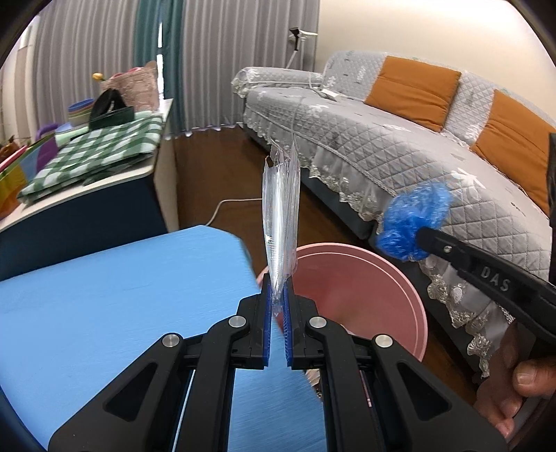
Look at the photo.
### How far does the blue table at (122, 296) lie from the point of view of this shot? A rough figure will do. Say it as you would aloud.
nineteen centimetres

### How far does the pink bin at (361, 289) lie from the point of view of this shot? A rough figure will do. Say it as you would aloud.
thirty-five centimetres

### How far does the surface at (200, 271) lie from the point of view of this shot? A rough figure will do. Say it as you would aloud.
twenty-four centimetres

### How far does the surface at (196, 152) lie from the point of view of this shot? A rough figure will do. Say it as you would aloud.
one hundred thirty-five centimetres

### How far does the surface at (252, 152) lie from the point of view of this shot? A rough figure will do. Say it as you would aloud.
one hundred thirty-five centimetres

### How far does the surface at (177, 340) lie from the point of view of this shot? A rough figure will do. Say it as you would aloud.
six centimetres

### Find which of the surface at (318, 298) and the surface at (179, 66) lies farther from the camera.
the surface at (179, 66)

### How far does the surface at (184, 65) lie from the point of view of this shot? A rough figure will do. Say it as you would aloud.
one hundred thirty-four centimetres

